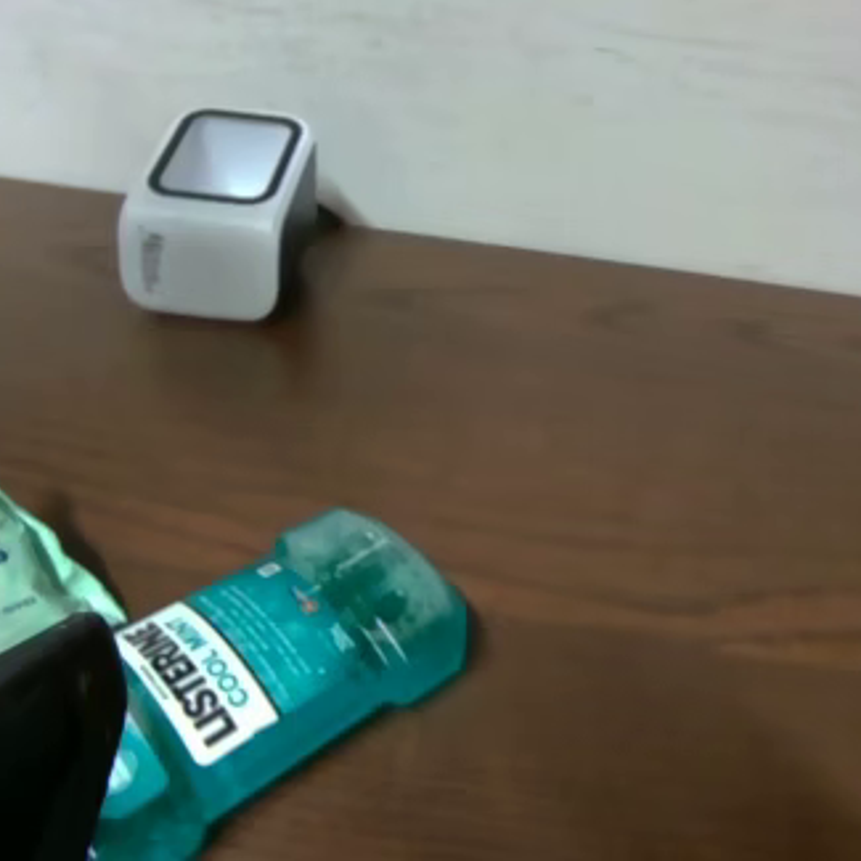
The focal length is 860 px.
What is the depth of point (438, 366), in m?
0.469
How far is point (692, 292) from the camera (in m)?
0.585
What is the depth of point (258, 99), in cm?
58.1
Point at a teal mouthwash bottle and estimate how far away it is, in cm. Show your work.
Position in the image: (319, 639)
Opposite edges: (188, 598), (300, 759)
Apparent size = sqrt((300 - 188)**2 + (759 - 598)**2) = 196 px
Physical size ~ 6.2 cm
Distance from the camera = focal length * physical size / apparent size = 860 * 6.2 / 196 = 27.2 cm
